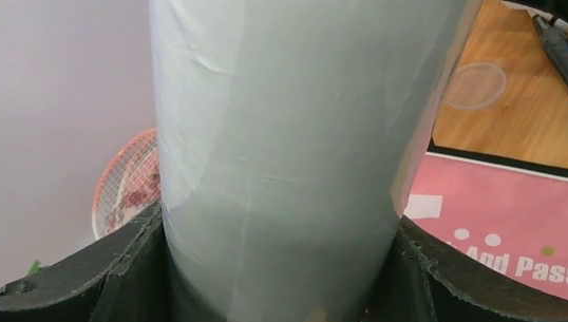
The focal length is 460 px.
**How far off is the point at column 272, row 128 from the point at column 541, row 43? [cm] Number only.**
49.0

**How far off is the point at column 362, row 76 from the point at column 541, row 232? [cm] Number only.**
34.9

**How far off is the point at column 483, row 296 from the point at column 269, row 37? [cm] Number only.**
5.2

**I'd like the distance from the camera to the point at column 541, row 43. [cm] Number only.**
46.6

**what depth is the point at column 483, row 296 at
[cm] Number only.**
7.4

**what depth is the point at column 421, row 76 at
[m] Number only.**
0.070

